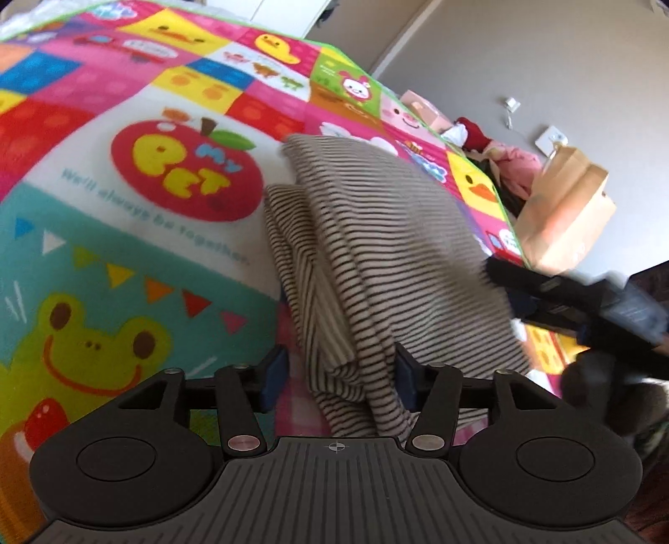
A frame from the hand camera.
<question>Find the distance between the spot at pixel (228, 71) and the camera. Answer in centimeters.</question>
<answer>Looks like 37.4 cm.</answer>
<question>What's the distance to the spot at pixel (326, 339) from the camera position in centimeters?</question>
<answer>Somewhere near 13.9 cm.</answer>
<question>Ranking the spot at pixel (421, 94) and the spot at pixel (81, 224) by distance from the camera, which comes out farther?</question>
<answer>The spot at pixel (421, 94) is further.</answer>
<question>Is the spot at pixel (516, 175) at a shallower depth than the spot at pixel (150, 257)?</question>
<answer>no</answer>
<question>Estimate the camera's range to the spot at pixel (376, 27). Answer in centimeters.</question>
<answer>207.7 cm or so.</answer>
